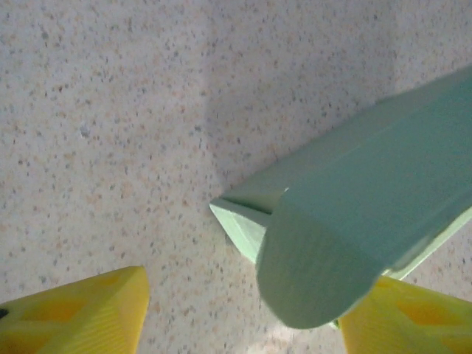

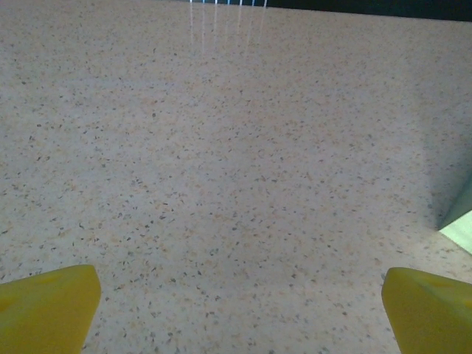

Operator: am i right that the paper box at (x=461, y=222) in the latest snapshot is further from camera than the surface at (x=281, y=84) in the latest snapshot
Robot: No.
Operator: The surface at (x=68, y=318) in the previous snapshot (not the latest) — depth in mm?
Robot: The camera sees the surface at (x=68, y=318) in the previous snapshot (not the latest) at a depth of 73 millimeters.
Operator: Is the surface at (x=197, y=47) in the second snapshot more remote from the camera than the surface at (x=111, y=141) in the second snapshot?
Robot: Yes.
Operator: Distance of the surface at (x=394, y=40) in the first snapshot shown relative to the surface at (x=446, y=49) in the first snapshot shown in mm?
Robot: Between the surface at (x=446, y=49) in the first snapshot shown and the surface at (x=394, y=40) in the first snapshot shown, the distance is 54 millimeters.
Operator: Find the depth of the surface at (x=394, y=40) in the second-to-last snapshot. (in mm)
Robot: Looking through the camera, the surface at (x=394, y=40) in the second-to-last snapshot is about 249 millimeters away.
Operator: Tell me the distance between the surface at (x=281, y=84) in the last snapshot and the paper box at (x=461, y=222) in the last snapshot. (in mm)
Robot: From the surface at (x=281, y=84) in the last snapshot to the paper box at (x=461, y=222) in the last snapshot it is 210 millimeters.
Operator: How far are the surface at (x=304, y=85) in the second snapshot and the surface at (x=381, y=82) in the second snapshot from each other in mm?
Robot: A string stretched from the surface at (x=304, y=85) in the second snapshot to the surface at (x=381, y=82) in the second snapshot would measure 99 millimeters.
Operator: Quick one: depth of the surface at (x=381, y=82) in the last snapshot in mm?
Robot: The surface at (x=381, y=82) in the last snapshot has a depth from the camera of 342 millimeters.
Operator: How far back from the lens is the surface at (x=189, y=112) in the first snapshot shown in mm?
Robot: Relative to the camera, the surface at (x=189, y=112) in the first snapshot shown sits at a depth of 199 millimeters.
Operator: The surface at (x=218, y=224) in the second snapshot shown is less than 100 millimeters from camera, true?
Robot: No.
